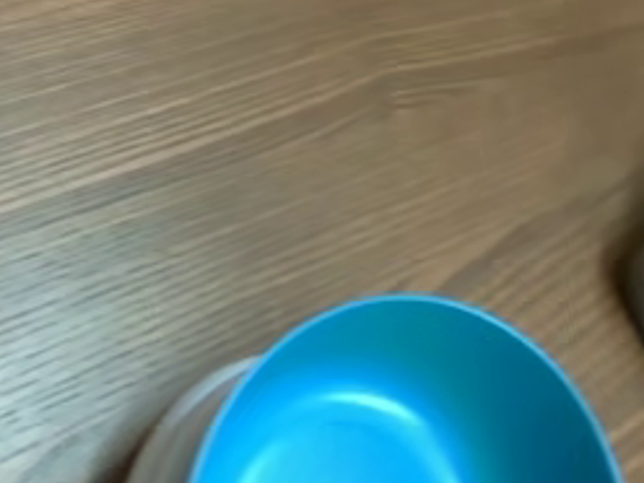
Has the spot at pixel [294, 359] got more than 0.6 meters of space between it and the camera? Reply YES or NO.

NO

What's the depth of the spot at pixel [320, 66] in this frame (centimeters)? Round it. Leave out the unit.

43

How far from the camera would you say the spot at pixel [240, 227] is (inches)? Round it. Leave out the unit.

15

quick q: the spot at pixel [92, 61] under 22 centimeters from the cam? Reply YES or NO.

NO

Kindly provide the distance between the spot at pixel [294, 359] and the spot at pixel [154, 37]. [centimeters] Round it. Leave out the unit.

18

